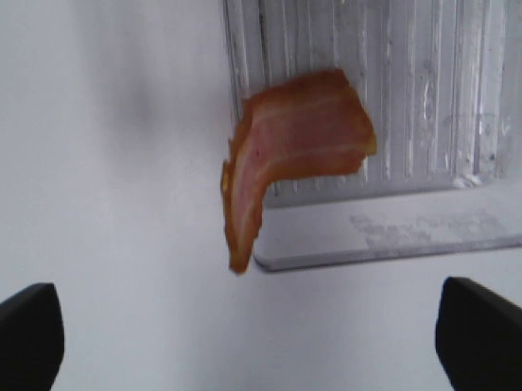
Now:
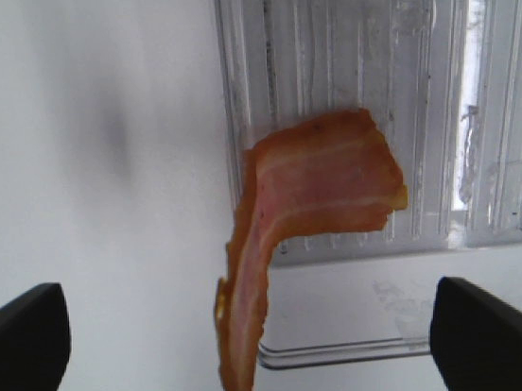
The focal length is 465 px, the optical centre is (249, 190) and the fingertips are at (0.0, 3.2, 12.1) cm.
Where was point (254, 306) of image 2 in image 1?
[251, 212]
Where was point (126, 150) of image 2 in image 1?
[149, 120]
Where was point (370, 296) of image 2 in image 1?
[346, 224]
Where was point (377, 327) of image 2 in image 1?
[351, 243]
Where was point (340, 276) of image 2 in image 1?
[323, 213]
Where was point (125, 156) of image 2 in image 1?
[148, 125]
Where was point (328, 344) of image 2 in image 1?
[312, 254]
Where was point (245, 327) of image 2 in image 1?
[243, 217]
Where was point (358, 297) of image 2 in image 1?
[337, 225]
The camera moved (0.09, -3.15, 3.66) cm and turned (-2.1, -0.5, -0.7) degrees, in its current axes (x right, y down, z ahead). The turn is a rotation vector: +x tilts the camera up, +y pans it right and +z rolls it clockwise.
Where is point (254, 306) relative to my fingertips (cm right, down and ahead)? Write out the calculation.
Match in image 1: (251, 212)
Lens distortion: small
With the camera's turn undone = (251, 212) rotated by (2.1, 0.5, 0.7) degrees = (255, 195)
Disparity in y = 195 - 306 = -111 px
Pixels from centre = 195 - 190 = 5 px
Depth = (focal length × move down - pixels from centre × move ahead) / disparity = (465 × (-3.15) - 5 × 3.66) / (-111) = (-1464.75 - 18.3) / (-111) = -1483.05 / (-111) = 13.4 cm
Right of the camera = (x - centre x) × depth / focal length = (254 - 249) × 13.4 / 465 = 0.1 cm
Down from the camera = (y - centre y) × depth / focal length = (306 - 190) × 13.4 / 465 = 3.3 cm
Offset = (right, down, depth) - fingertips = (0.1, 3.3, 13.4) - (0.0, 3.2, 12.1) = (0.1, 0.1, 1.3) cm
Between the fingers? maybe
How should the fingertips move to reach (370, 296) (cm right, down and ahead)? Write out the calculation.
Match in image 1: (346, 224)
Lens distortion: small
With the camera's turn undone = (346, 224) rotated by (2.1, 0.5, 0.7) degrees = (350, 208)
Disparity in y = 208 - 296 = -88 px
Pixels from centre = 208 - 190 = 18 px
Depth = (focal length × move down - pixels from centre × move ahead) / disparity = (465 × (-3.15) - 18 × 3.66) / (-88) = (-1464.75 - 65.88) / (-88) = -1530.63 / (-88) = 17.4 cm
Right of the camera = (x - centre x) × depth / focal length = (370 - 249) × 17.4 / 465 = 4.5 cm
Down from the camera = (y - centre y) × depth / focal length = (296 - 190) × 17.4 / 465 = 4.0 cm
Offset = (right, down, depth) - fingertips = (4.5, 4.0, 17.4) - (0.0, 3.2, 12.1) = (4.5, 0.8, 5.3) cm
Between the fingers? no
